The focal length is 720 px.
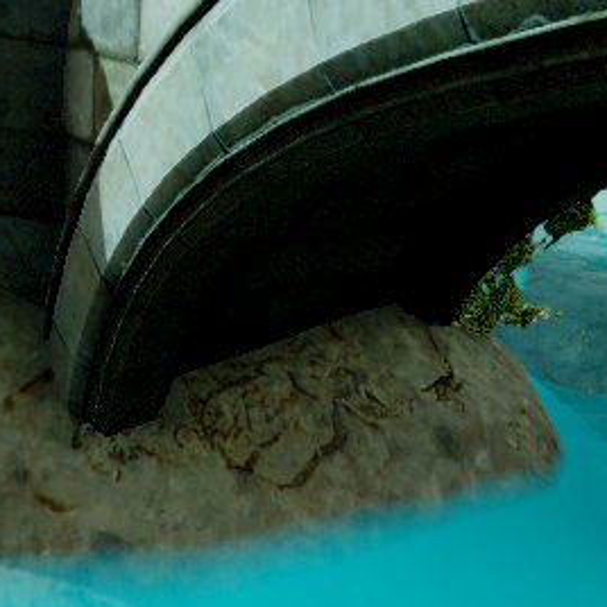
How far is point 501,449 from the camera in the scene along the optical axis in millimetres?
6782

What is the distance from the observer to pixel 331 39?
273 cm

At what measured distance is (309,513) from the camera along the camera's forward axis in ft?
18.7

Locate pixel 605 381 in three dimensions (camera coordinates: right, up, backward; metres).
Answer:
(11.76, -3.04, -28.11)

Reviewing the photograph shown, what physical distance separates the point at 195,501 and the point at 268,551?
25.8 inches

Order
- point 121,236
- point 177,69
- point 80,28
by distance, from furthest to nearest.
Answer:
1. point 80,28
2. point 121,236
3. point 177,69

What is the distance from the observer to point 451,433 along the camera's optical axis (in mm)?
6605

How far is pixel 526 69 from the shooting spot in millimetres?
2260

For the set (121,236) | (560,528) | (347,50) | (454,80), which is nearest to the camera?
(454,80)

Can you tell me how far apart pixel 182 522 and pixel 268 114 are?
3.32m

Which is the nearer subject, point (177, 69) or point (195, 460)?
point (177, 69)

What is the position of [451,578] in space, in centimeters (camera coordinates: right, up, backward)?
(119, -220, -578)

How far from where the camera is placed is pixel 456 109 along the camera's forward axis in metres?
2.58

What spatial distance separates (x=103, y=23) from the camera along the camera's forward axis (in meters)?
4.43

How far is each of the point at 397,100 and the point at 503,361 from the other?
5.93 m

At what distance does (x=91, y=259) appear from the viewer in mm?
4753

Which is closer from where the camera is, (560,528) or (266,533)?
(266,533)

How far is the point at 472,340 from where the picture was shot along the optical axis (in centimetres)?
788

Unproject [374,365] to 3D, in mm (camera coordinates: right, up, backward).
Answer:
(664, -579, -6721)

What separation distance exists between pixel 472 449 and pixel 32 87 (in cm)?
472

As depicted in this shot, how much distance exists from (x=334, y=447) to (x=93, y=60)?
3517mm

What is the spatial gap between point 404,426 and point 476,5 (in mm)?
4678
